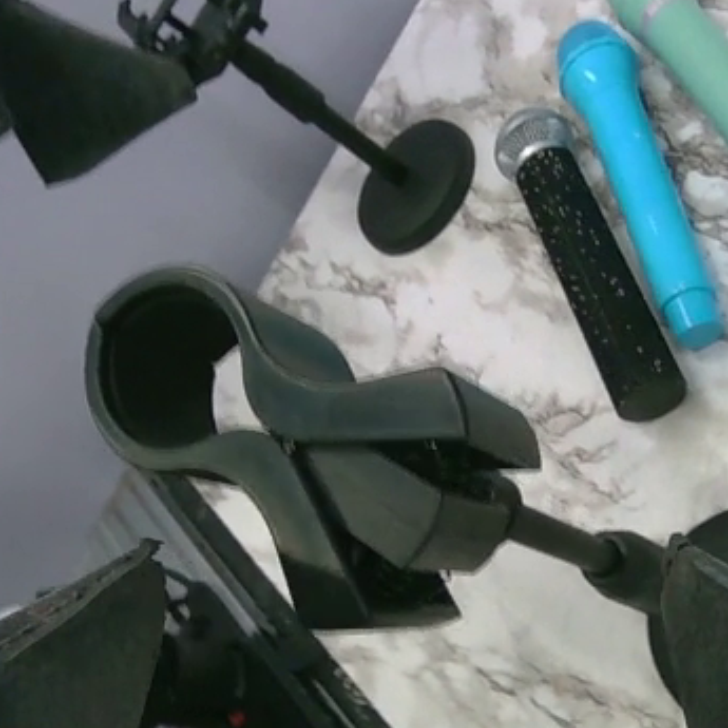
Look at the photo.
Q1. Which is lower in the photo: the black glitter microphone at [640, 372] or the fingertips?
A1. The fingertips are lower in the photo.

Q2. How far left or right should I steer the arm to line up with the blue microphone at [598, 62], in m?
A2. For the blue microphone at [598, 62]: 0.100 m right.

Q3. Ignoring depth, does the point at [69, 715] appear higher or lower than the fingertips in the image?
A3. In the image, the point at [69, 715] appears lower than the fingertips.

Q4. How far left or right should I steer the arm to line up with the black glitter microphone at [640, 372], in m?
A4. For the black glitter microphone at [640, 372]: 0.106 m right.

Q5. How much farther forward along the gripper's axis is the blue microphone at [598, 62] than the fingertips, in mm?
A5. About 418 mm along the axis.

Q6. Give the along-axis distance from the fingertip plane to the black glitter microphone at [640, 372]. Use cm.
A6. Looks like 22.1 cm.

